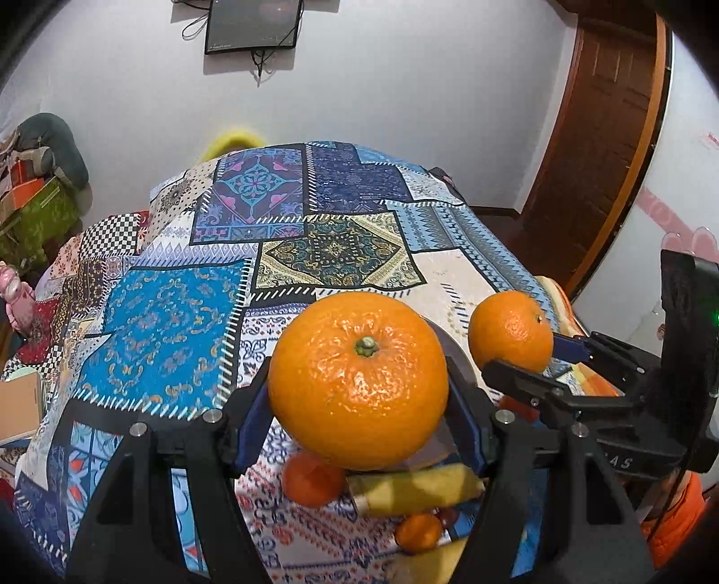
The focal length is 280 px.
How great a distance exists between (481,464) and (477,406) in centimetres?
2.2

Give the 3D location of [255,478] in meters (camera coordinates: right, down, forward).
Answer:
(-0.083, 0.147, 0.167)

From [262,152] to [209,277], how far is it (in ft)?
1.06

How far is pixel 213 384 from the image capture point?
22.4 cm

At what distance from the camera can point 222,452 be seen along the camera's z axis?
6.1cm

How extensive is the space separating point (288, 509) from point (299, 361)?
0.540 ft

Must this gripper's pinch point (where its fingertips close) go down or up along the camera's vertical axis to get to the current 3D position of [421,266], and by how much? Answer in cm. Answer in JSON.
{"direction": "up", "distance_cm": 7.2}

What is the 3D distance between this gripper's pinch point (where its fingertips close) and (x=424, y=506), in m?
0.13

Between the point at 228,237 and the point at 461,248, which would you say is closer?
the point at 228,237

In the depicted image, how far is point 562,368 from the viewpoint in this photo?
286 millimetres

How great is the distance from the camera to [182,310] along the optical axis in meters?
0.29

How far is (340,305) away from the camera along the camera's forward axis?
9.6cm

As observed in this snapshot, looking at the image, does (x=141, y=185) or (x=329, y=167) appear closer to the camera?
(x=329, y=167)

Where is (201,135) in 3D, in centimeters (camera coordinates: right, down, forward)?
(-75.0, -72.7, 98.8)

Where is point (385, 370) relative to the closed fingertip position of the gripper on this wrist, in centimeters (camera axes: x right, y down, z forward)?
(0.8, -1.0, -4.9)

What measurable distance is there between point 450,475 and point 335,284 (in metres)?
0.27

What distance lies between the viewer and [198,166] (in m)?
0.53

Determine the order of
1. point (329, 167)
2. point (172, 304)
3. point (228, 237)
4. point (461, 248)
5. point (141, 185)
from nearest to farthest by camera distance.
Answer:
1. point (172, 304)
2. point (228, 237)
3. point (461, 248)
4. point (329, 167)
5. point (141, 185)

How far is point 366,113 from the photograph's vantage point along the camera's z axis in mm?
1204

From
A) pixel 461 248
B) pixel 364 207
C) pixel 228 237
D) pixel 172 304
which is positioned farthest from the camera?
pixel 364 207

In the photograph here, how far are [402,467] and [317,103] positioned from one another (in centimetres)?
139.9

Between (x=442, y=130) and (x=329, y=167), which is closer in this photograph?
(x=329, y=167)

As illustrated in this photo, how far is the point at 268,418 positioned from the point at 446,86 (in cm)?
169.3

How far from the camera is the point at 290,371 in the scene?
0.273 ft

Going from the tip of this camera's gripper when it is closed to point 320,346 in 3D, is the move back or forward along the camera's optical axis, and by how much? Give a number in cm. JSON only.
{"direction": "back", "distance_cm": 4.5}

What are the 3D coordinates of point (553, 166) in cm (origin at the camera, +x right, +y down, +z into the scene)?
(149.1, -95.4, 158.7)

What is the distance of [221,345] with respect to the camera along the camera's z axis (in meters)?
0.26
